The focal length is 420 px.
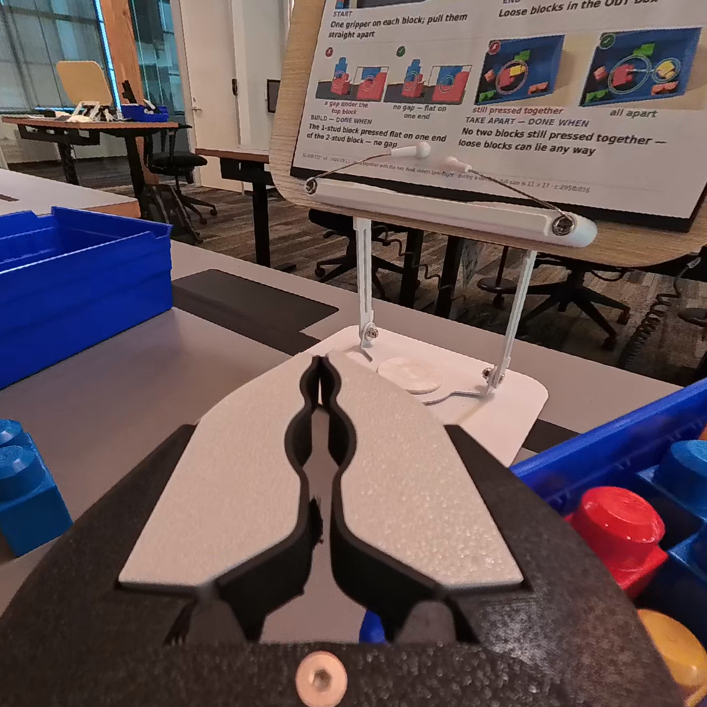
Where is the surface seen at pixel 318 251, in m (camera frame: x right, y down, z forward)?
(-0.315, -0.782, 3.382)

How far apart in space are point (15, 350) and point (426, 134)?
1.270 ft

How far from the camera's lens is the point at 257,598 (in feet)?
0.215

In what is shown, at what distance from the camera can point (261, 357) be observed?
0.440 m

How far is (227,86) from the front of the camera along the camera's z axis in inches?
198.17

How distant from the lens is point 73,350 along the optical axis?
16.17 inches

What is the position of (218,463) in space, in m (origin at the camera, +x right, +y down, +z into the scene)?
(-0.028, 0.023, 0.082)

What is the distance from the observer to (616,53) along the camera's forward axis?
0.258 m

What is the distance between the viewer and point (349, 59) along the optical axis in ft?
1.132

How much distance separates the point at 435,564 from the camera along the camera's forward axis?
6.5cm

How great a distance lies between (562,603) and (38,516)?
27.0 centimetres

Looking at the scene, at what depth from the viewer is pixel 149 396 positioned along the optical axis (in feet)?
1.193

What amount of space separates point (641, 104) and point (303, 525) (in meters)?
0.291

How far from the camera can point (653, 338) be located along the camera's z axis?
2253 millimetres

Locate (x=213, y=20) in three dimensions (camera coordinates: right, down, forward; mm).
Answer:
(-1604, -3634, 4830)
